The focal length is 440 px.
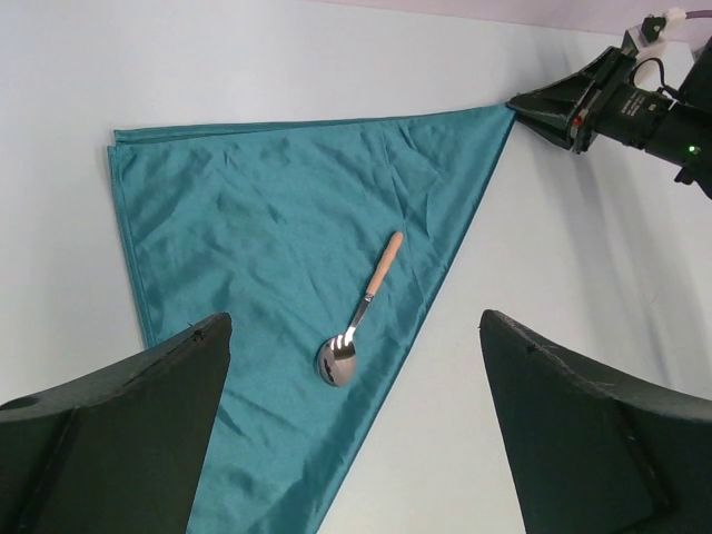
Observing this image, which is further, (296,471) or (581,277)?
(581,277)

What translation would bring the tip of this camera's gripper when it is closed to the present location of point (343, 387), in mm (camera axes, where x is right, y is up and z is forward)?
(-13, -91, 252)

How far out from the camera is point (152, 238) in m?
0.369

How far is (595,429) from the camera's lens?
3.06 inches

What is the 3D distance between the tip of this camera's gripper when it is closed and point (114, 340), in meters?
0.278

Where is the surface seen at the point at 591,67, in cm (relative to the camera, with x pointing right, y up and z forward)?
(26.3, 23.1, 48.8)

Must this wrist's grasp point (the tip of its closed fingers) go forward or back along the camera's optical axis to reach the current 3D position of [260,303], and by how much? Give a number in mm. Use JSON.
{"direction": "forward", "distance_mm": 241}

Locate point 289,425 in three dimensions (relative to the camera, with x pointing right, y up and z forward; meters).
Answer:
(-0.061, -0.135, 0.379)

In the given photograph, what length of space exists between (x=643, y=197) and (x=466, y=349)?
37.2cm

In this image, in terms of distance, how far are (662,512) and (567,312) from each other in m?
0.495

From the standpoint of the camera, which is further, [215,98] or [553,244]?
[553,244]

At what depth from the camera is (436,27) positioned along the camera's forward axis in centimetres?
53.1

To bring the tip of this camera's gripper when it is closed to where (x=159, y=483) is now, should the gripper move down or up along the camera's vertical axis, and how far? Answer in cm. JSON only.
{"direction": "down", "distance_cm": 3.0}

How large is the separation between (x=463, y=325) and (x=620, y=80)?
12.39 inches

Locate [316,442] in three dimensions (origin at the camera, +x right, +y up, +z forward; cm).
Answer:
(-3.8, -15.2, 38.4)

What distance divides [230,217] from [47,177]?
147 mm

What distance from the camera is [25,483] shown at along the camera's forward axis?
0.059 metres

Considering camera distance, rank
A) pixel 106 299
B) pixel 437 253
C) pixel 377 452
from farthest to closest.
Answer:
pixel 437 253 > pixel 377 452 > pixel 106 299

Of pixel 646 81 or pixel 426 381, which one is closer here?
pixel 426 381

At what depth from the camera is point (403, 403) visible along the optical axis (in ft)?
1.379

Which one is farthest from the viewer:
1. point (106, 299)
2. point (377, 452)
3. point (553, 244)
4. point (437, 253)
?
point (553, 244)

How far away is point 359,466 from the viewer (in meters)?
0.394

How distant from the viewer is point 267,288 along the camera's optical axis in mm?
396

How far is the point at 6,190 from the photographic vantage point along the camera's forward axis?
338mm

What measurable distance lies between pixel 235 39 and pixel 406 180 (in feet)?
0.738

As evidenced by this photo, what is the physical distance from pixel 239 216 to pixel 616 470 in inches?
14.62

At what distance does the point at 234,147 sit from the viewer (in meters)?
0.410
